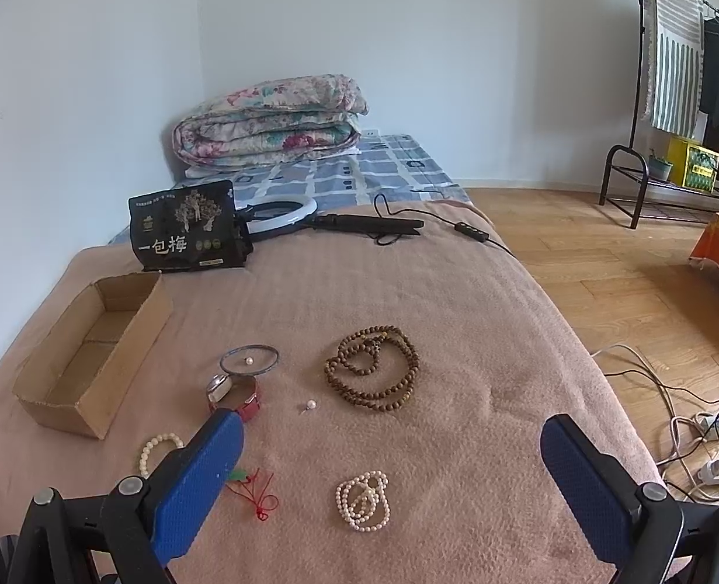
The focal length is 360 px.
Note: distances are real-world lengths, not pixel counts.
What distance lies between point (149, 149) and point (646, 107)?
2226mm

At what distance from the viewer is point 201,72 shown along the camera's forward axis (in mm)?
1448

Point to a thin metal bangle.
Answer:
(250, 360)

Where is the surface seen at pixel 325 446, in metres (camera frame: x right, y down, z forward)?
(-0.034, 0.143, 0.314)

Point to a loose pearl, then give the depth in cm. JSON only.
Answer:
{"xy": [310, 404], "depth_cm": 35.4}

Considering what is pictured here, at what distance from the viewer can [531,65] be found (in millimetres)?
1481

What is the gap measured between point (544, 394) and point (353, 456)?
20.9cm

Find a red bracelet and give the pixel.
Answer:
(237, 397)

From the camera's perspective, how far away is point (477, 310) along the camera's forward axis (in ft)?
1.518

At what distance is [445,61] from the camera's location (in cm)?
149.7

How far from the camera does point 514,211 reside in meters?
1.588

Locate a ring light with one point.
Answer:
(281, 212)

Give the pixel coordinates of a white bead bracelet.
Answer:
(155, 450)

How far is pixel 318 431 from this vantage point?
32.9 centimetres

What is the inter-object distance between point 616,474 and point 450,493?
23.8cm

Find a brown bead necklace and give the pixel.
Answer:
(375,377)

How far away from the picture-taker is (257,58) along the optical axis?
4.759ft

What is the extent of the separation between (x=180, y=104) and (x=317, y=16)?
2.503ft

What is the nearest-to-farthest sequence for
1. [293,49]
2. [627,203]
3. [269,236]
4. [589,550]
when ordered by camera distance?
[589,550] < [269,236] < [293,49] < [627,203]

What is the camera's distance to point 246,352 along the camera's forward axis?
0.426 metres

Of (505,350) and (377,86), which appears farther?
(377,86)

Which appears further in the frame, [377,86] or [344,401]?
[377,86]

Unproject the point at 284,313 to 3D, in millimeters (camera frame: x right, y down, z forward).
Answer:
(-103, 29, 490)
